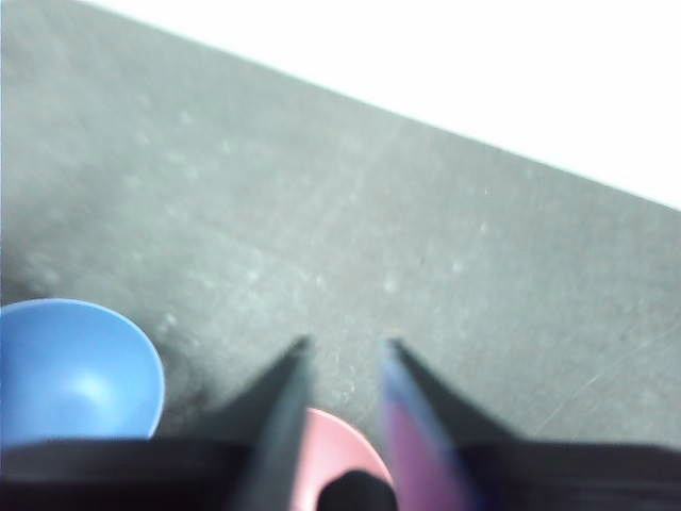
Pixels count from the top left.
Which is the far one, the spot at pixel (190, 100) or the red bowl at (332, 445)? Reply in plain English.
Checking the spot at pixel (190, 100) against the red bowl at (332, 445), the farther from the camera turns out to be the spot at pixel (190, 100).

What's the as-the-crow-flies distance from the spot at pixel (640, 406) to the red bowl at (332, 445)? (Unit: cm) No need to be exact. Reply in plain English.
Going straight from the spot at pixel (640, 406) to the red bowl at (332, 445) covers 31 cm.

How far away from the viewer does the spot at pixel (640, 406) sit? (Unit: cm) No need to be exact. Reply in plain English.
The camera is separated from the spot at pixel (640, 406) by 46 cm.

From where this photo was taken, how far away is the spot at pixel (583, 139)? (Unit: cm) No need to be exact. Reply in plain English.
The distance between the lens and the spot at pixel (583, 139) is 69 cm.

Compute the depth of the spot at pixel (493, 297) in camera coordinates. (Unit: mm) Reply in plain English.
The spot at pixel (493, 297) appears at a camera distance of 524 mm.

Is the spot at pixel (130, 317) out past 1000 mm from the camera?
no

